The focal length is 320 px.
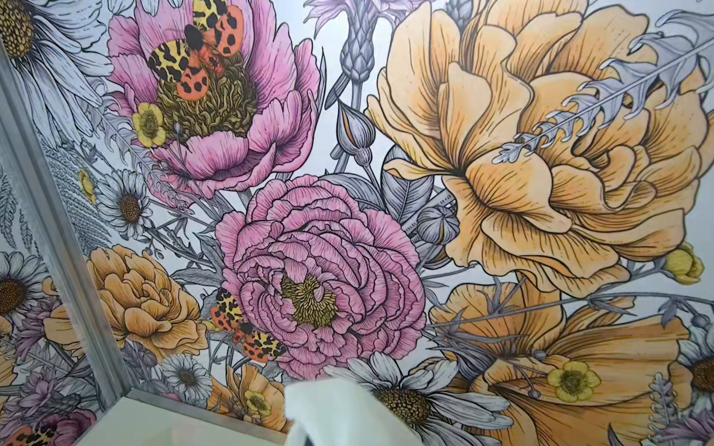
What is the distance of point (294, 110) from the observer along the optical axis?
395 mm

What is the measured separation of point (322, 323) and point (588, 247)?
0.368m

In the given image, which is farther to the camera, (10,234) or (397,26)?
(10,234)

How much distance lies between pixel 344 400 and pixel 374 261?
35.8 centimetres

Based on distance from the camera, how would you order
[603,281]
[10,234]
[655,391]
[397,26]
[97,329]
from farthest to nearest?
[97,329] > [10,234] > [655,391] > [603,281] > [397,26]

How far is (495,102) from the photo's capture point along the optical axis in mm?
341

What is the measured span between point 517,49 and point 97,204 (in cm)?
66.2

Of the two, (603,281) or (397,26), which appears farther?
(603,281)

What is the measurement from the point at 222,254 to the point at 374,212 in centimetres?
26.7

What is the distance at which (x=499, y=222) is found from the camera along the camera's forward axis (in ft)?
1.262

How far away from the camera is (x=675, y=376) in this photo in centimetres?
40.1

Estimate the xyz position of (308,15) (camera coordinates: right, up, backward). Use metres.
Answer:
(-0.055, 0.216, -0.351)

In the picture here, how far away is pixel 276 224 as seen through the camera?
464 mm

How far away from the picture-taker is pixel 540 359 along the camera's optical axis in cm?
43.7

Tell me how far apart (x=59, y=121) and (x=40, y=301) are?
0.314m

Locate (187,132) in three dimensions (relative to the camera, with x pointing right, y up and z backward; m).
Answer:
(-0.244, 0.121, -0.440)

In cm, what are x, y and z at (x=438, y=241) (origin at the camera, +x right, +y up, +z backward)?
(10.3, -2.2, -41.2)

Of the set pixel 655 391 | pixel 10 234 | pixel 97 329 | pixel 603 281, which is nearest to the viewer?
pixel 603 281

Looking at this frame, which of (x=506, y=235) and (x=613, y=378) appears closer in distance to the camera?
(x=506, y=235)

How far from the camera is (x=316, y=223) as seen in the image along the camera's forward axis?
1.464ft

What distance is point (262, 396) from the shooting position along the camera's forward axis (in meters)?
0.616

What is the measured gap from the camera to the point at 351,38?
350 mm

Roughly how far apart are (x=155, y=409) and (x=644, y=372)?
84.6cm
